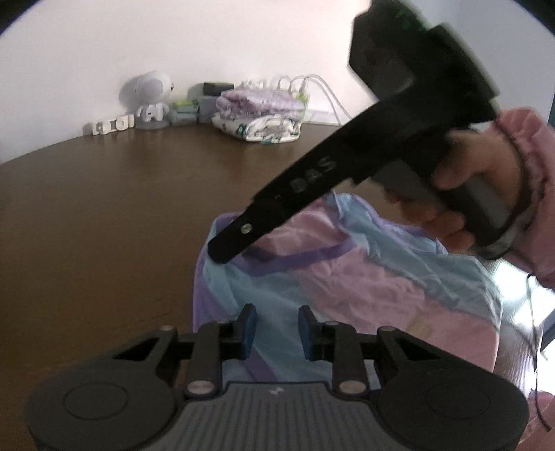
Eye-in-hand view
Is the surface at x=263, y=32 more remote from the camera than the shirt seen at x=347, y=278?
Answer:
yep
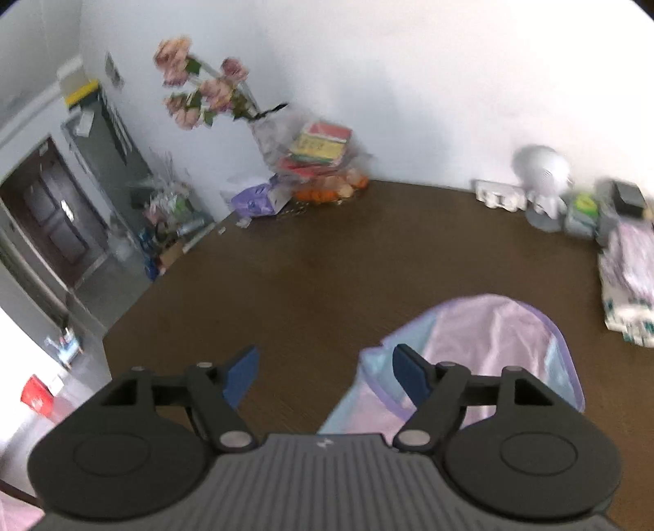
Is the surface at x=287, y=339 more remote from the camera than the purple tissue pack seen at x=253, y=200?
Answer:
nope
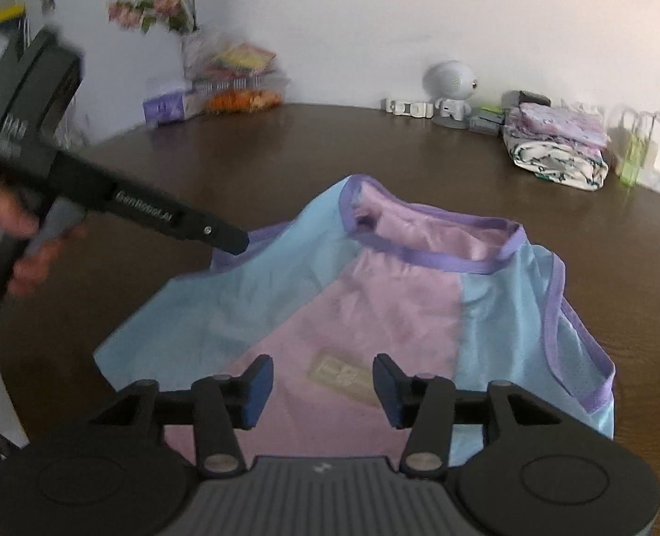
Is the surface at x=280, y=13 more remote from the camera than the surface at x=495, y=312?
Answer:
yep
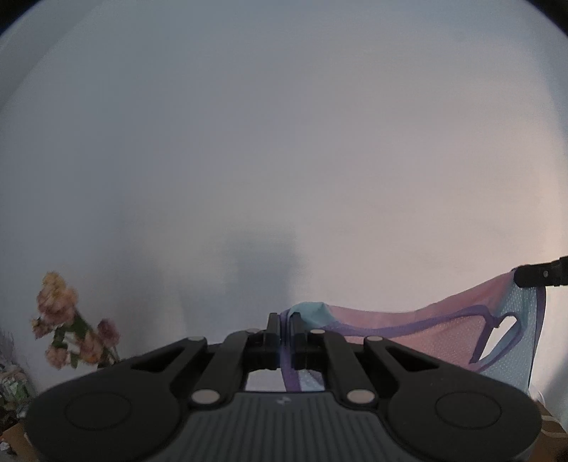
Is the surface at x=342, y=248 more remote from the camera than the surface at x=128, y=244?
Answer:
nope
